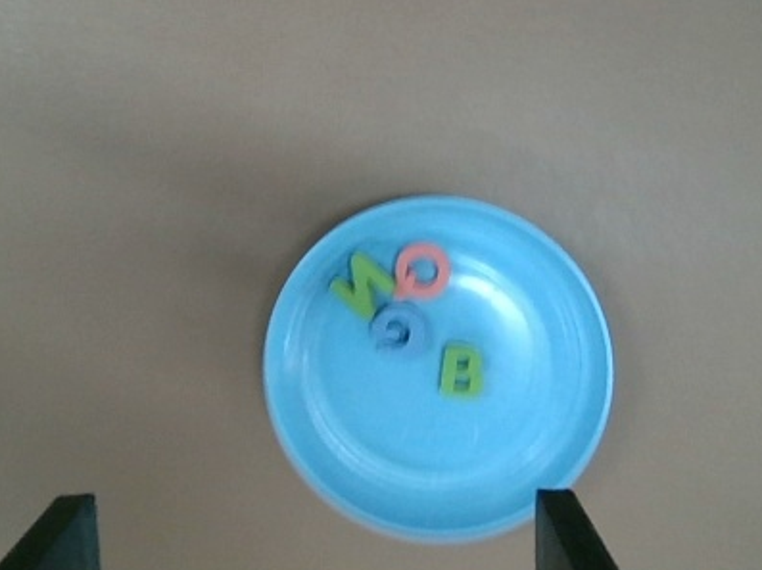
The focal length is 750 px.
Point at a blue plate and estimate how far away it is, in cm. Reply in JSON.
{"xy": [440, 354], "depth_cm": 44.1}
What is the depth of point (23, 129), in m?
0.466
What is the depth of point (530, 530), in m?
0.444
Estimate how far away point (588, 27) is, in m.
0.428
